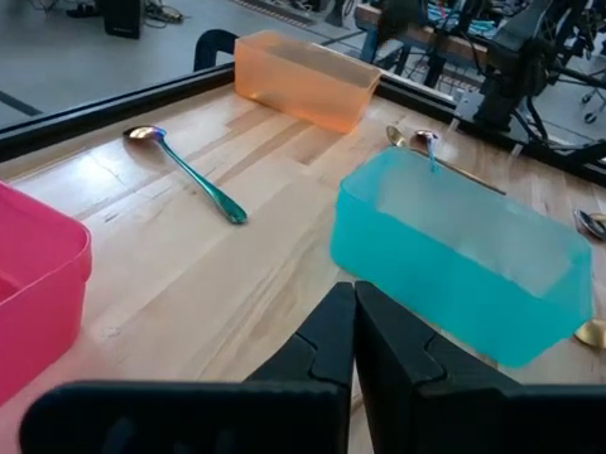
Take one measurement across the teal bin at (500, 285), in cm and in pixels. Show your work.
Real size ≈ 17.3 cm
Edge pixels: (339, 196), (584, 321)
Size in the image = √((584 − 339)² + (321 − 196)²) = 275 px
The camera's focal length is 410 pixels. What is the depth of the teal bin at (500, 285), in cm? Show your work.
Depth = focal length × real size ÷ size in the image = 410 × 17.3 ÷ 275 = 25.8 cm
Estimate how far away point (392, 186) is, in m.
0.398
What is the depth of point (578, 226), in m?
0.506
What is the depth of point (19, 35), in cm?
268.7
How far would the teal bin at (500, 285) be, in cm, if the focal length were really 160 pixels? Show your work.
Depth = focal length × real size ÷ size in the image = 160 × 17.3 ÷ 275 = 10.1 cm
